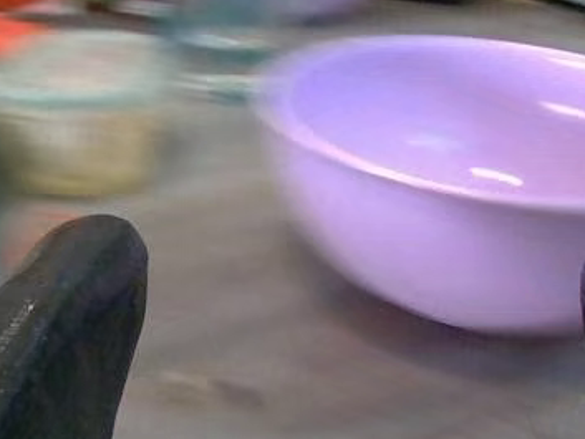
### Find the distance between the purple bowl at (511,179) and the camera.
approx. 9.7 inches

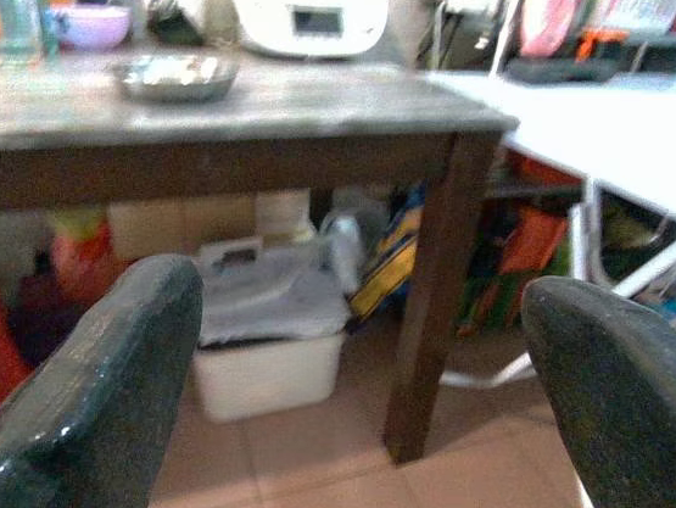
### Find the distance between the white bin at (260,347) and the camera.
approx. 38.0 inches

